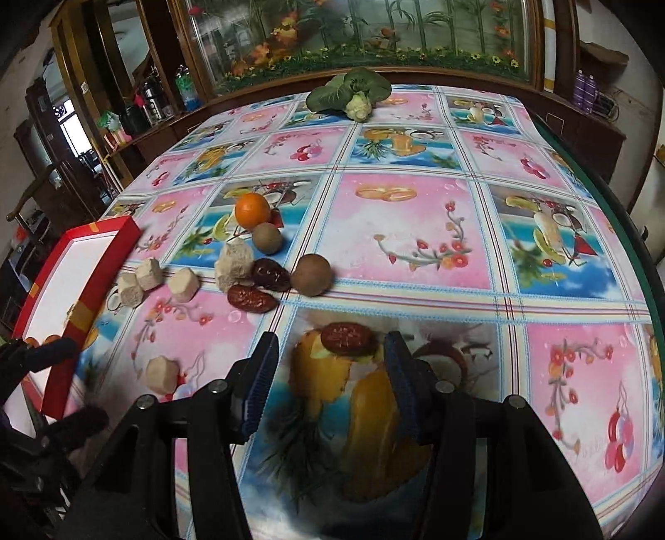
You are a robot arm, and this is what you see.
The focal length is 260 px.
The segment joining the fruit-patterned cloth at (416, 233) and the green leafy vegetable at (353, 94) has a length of 28.5 cm.
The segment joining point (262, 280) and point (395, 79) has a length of 120.4 cm.
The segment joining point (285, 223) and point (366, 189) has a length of 7.9 cm.
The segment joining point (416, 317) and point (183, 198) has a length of 31.1 cm.
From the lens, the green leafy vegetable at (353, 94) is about 32.1 cm away.
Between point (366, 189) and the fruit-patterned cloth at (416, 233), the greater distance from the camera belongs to point (366, 189).
